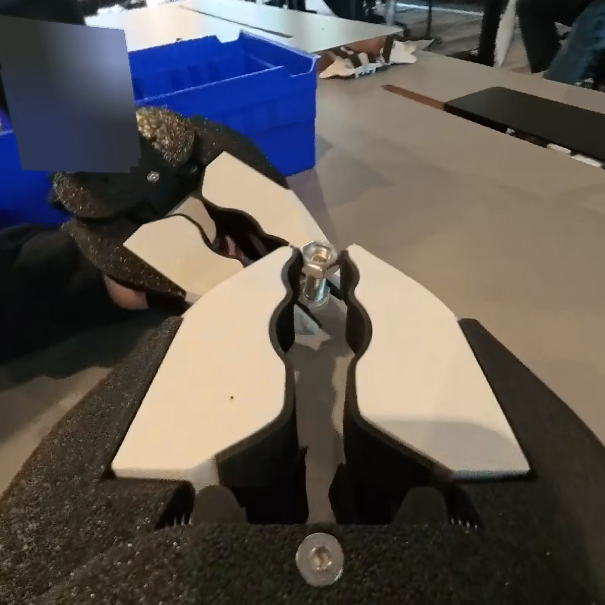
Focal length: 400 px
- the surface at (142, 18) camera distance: 123.1 centimeters.
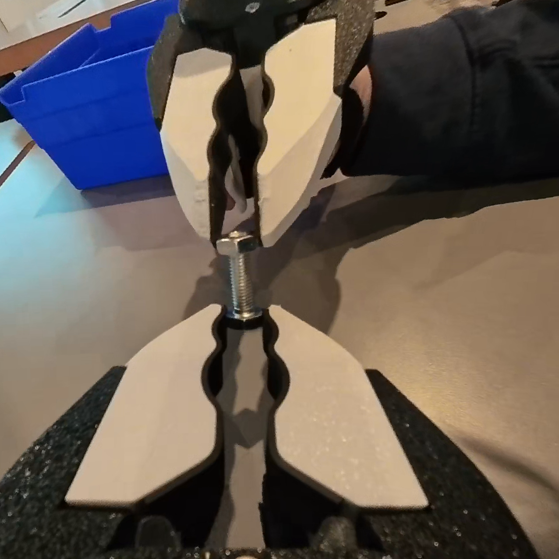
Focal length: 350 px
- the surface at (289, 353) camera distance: 10.0 centimeters.
